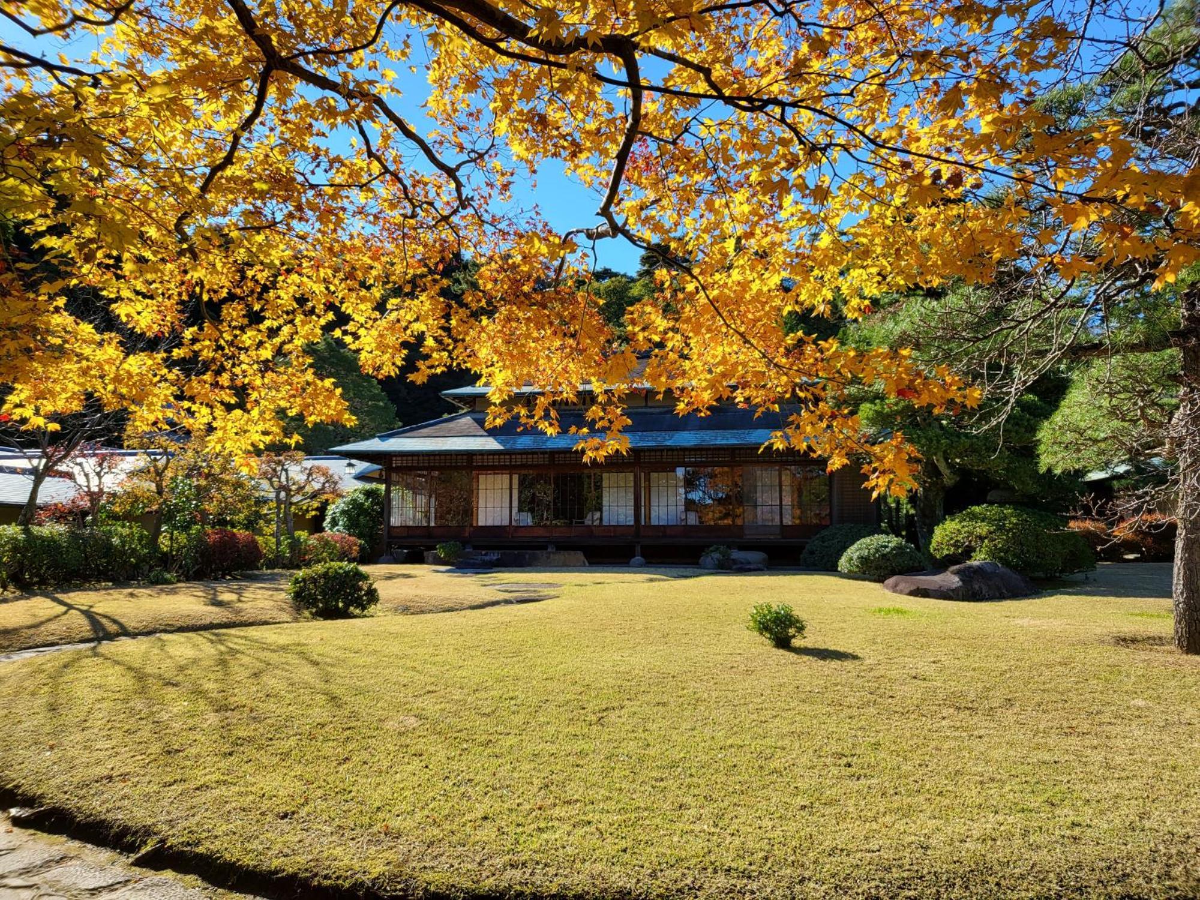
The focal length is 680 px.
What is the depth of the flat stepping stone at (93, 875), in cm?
267.2
